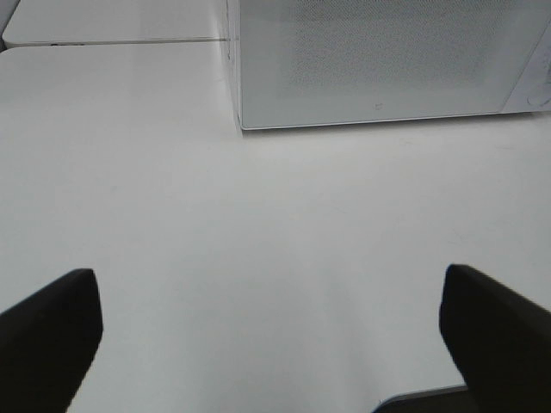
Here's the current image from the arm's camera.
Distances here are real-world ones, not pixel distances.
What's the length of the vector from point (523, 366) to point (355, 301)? 31.0 centimeters
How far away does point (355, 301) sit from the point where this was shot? 39.0 centimeters
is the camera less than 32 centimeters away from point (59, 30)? Nope
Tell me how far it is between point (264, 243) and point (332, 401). 15.5 centimeters
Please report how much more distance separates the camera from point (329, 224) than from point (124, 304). 6.3 centimeters
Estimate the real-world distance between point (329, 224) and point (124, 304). 21.3 centimeters
